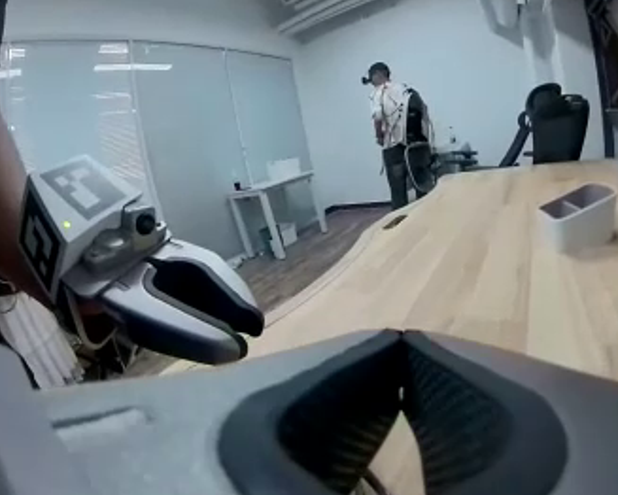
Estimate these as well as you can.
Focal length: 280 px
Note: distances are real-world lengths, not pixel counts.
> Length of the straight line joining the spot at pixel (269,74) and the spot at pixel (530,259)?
approx. 13 ft
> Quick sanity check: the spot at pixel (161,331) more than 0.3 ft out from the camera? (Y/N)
Y
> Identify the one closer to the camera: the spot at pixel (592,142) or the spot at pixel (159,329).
the spot at pixel (159,329)
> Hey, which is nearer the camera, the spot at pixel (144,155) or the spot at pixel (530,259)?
the spot at pixel (530,259)
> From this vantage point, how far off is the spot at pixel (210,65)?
approx. 10 ft
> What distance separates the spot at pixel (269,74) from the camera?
approx. 11 ft
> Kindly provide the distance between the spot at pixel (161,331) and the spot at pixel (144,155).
approx. 10 ft
